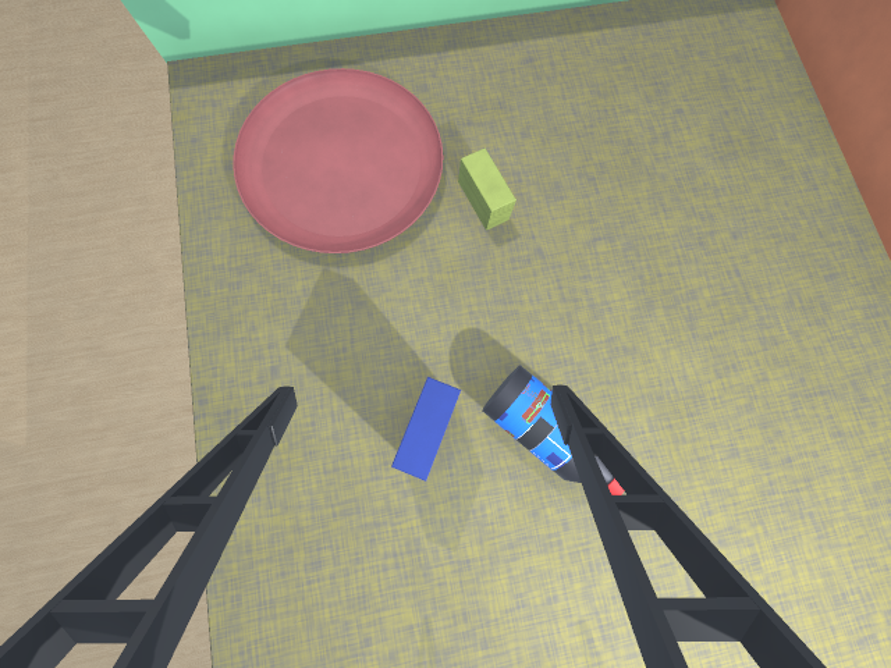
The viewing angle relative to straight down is 12 degrees.
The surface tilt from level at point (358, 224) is 0 degrees.
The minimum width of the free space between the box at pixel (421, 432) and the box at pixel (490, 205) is 0.191m.
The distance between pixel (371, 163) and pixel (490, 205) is 0.157m.
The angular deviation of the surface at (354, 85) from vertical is 67 degrees.
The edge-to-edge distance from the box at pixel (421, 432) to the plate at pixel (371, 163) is 0.161m.
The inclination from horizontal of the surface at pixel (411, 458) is 0 degrees.
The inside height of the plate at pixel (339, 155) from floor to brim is 0.014m.
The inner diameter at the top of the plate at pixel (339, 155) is 0.231m.
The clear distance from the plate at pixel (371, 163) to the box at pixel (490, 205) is 0.019m.
